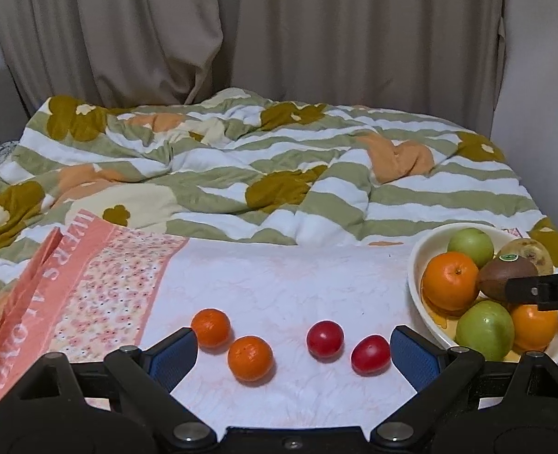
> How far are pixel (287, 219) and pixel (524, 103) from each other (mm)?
996
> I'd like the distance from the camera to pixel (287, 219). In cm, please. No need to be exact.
66
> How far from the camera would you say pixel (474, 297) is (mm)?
279
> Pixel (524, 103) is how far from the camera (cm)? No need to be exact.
94
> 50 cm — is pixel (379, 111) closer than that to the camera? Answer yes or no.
no
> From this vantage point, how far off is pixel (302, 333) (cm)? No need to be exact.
30
